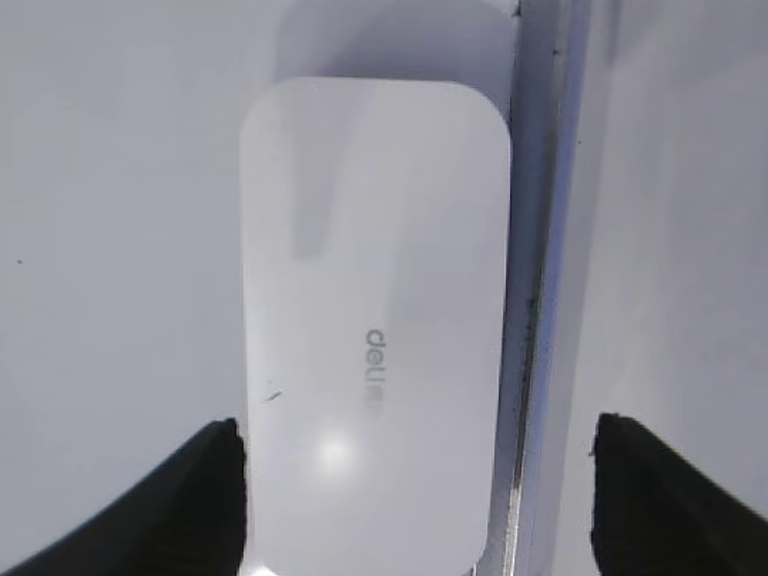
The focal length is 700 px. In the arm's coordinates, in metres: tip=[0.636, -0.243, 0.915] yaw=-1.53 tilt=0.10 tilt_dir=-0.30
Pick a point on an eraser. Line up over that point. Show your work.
Eraser: pixel (372, 385)
Going straight down, the gripper lands at: (405, 336)
Offset right in the picture ≈ -0.009 m
Offset up in the picture ≈ -0.014 m
Picture right, in the arm's axes = (cos(yaw), sin(yaw)) = (cos(-1.53), sin(-1.53)) = (0.041, -0.999)
Picture up, in the arm's axes = (-sin(yaw), cos(yaw)) = (0.999, 0.041)
Move = offset right × picture right + offset up × picture up = -0.009 × (0.041, -0.999) + (-0.014) × (0.999, 0.041) = (-0.014, 0.008) m
Target = tip + move = (0.636, -0.243) + (-0.014, 0.008) = (0.622, -0.235) m
Distance to move = √((-0.014)² + 0.008²) = 0.016 m
Lined up before moving (within 0.02 m)? 0.016 < 0.02, so yes
